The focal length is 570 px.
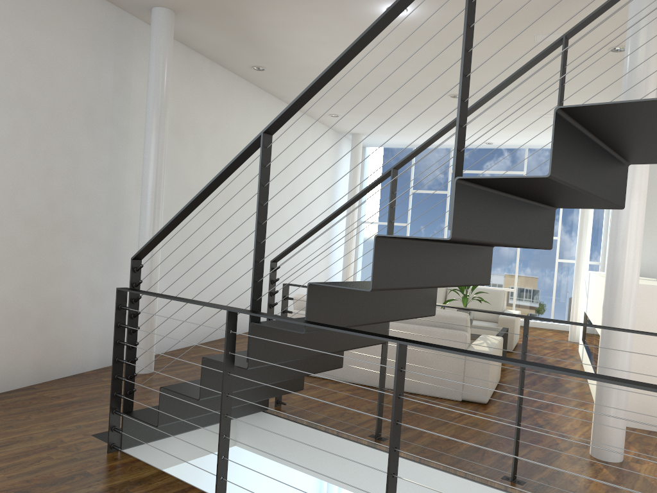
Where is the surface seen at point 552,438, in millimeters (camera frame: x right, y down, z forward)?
(1192, 945, 3031)

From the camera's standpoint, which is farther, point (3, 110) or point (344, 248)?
point (344, 248)

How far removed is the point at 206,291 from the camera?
4971mm

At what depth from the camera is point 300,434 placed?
3.05 meters

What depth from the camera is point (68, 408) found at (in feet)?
9.75

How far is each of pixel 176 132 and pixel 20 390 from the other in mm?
2173

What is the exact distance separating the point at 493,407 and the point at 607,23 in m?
2.45

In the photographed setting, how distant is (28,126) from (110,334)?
4.82 ft

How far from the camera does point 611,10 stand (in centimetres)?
328

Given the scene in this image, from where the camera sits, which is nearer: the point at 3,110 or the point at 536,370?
the point at 3,110

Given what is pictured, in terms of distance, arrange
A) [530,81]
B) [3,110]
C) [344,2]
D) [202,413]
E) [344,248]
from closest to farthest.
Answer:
1. [202,413]
2. [3,110]
3. [344,2]
4. [530,81]
5. [344,248]

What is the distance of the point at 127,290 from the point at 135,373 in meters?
0.38

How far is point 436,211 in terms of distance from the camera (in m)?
8.19

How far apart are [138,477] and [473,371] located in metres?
2.17

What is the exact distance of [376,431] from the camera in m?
2.84

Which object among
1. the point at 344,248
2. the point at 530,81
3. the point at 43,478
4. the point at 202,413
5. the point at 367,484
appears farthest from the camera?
the point at 344,248

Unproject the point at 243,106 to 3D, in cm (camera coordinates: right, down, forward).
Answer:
(-79, -144, 529)

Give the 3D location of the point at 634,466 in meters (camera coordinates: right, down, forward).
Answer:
(1.46, 0.98, 2.71)

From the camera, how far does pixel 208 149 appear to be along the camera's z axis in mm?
4820

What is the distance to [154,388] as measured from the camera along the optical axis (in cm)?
347

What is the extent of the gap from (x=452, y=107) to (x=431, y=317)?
2850mm

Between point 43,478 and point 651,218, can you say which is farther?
point 651,218

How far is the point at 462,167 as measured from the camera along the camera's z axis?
1.57m
